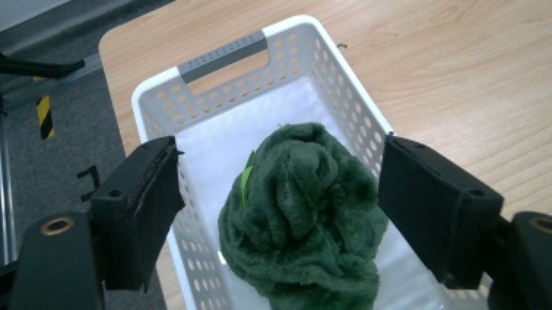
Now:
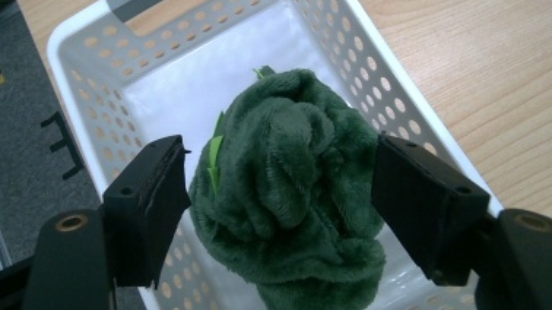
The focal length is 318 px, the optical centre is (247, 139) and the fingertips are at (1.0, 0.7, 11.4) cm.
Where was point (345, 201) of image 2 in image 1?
[345, 224]
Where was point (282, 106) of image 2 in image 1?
[299, 143]
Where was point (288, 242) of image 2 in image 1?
[298, 248]
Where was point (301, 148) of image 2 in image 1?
[310, 169]
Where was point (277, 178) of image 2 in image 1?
[292, 189]
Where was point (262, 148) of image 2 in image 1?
[282, 168]
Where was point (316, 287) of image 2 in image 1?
[319, 297]
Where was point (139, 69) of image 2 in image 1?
[190, 120]
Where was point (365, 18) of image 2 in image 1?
[362, 89]
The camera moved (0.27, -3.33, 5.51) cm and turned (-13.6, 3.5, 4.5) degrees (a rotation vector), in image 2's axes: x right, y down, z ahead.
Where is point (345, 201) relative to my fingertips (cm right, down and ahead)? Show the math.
Same point in image 1: (345, 224)
Lens distortion: small
Without the rotation = (345, 224) rotated by (13.6, -3.5, -4.5) degrees = (325, 139)
Shift in y = 139 - 201 = -62 px
Pixels from centre = 139 - 139 = 0 px
Depth = (focal length × move down - pixels from centre × move ahead) / shift = (318 × (-3.33) - 0 × 5.51) / (-62) = (-1058.94 - 0) / (-62) = -1058.94 / (-62) = 17.1 cm
Right of the camera = (x - centre x) × depth / focal length = (345 - 247) × 17.1 / 318 = 5.3 cm
Down from the camera = (y - centre y) × depth / focal length = (201 - 139) × 17.1 / 318 = 3.3 cm
From the fingertips = (right, down, depth) - fingertips = (5.3, 3.3, 17.1) - (1.0, 0.7, 11.4) = (4.3, 2.6, 5.7) cm
Between the fingers? no
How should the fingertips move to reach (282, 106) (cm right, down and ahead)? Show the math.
Same point in image 1: (299, 143)
Lens distortion: small
Without the rotation = (299, 143) rotated by (13.6, -3.5, -4.5) degrees = (277, 63)
Shift in y = 63 - 106 = -43 px
Pixels from centre = 63 - 139 = -76 px
Depth = (focal length × move down - pixels from centre × move ahead) / shift = (318 × (-3.33) - (-76) × 5.51) / (-43) = (-1058.94 - (-418.76)) / (-43) = -640.18 / (-43) = 14.9 cm
Right of the camera = (x - centre x) × depth / focal length = (282 - 247) × 14.9 / 318 = 1.6 cm
Down from the camera = (y - centre y) × depth / focal length = (106 - 139) × 14.9 / 318 = -1.5 cm
From the fingertips = (right, down, depth) - fingertips = (1.6, -1.5, 14.9) - (1.0, 0.7, 11.4) = (0.6, -2.2, 3.5) cm
Between the fingers? no
